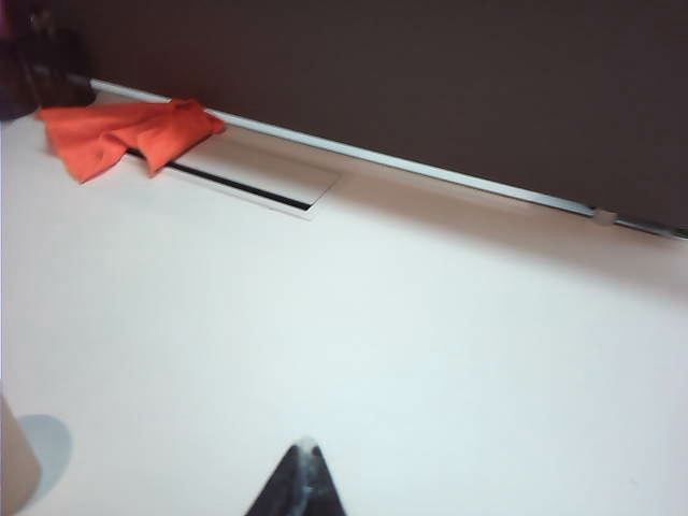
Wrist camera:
From where this photo was taken, how far away is point (463, 67)? 20.8 in
From where this photo was taken, how far away is point (376, 155)? 27.0 in
From where this photo was taken, how far away is point (614, 290)? 19.2 in
From where this photo was taken, how far away is point (258, 206)? 23.3 in
From where this photo was taken, how far away is point (468, 301)? 18.7 in
From where this photo was taken, how far away is point (256, 294)? 19.0 in
Report the depth value at point (197, 232). 21.9 in
